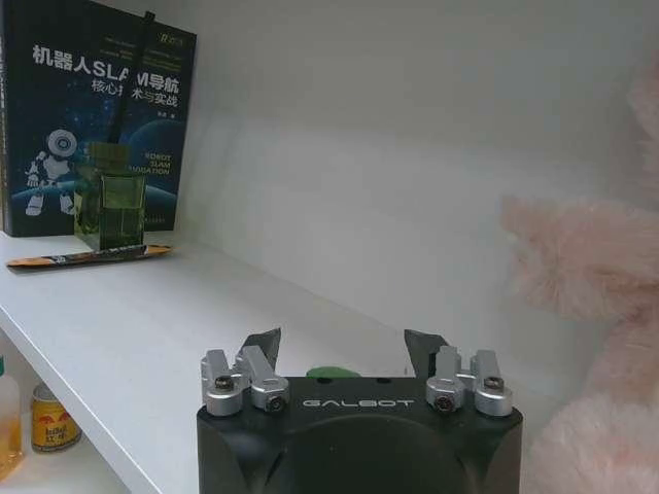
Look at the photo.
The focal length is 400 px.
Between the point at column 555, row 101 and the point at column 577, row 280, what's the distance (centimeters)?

15.3 cm.

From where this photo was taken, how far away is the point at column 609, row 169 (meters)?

0.255 m.

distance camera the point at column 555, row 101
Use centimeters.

27.0 cm.

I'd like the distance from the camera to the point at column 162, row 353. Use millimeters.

270 mm.

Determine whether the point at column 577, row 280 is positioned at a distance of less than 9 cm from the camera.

Nope.

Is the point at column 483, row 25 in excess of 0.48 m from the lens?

Nope.

